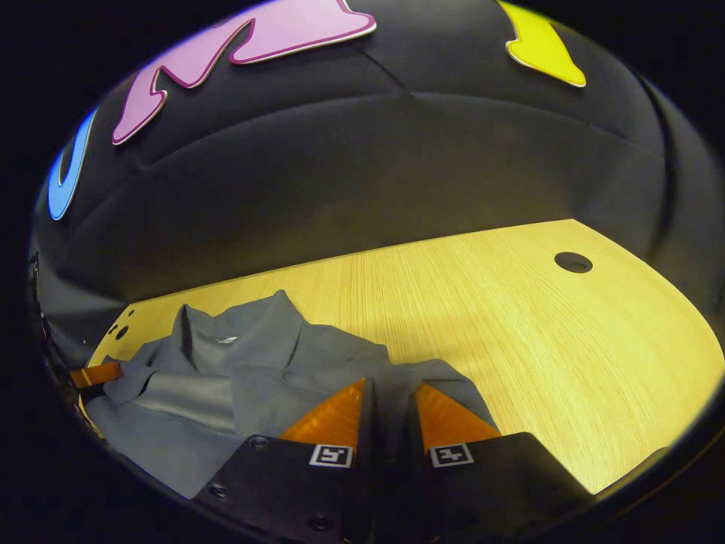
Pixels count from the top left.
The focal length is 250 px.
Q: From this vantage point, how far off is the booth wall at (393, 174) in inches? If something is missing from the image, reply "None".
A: About 10.5 inches.
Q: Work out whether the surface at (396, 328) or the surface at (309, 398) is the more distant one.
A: It's the surface at (396, 328).
